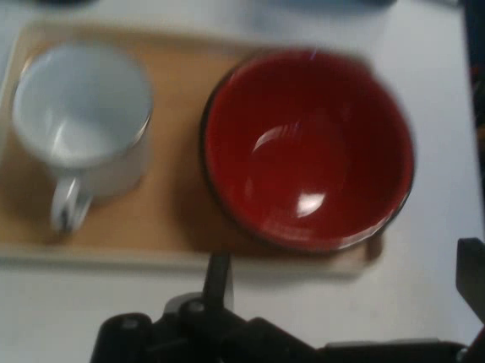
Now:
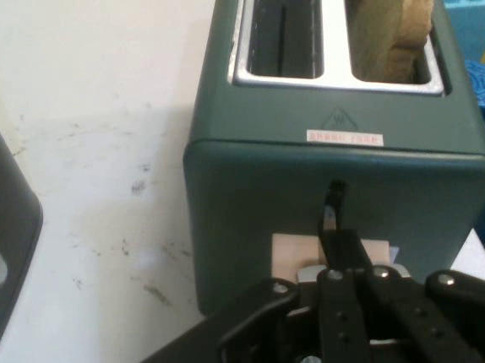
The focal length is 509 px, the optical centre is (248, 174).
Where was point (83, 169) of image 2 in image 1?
out of view
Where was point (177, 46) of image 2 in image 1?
out of view
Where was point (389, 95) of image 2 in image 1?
out of view
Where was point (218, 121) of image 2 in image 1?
out of view
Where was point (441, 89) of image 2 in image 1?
out of view
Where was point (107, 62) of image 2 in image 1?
out of view
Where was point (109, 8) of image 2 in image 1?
out of view
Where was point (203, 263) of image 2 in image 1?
out of view
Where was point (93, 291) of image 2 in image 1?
out of view
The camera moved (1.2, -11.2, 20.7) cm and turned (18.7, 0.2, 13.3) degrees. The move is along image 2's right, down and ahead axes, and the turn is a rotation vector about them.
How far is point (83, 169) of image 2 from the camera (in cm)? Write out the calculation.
Same point in image 1: out of view, so can't triangulate
Estimated depth ≈ 40.1 cm
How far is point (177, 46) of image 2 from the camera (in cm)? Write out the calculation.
Same point in image 1: out of view, so can't triangulate
Estimated depth ≈ 51.2 cm
